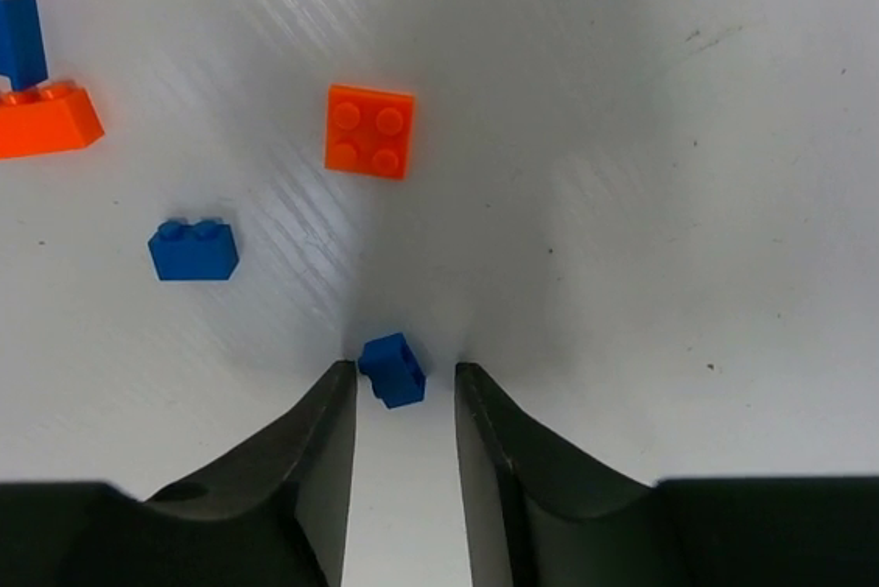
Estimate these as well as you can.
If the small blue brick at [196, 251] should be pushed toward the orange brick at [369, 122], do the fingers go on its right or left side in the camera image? left
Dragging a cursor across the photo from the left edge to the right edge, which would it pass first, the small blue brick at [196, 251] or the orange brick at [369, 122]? the small blue brick
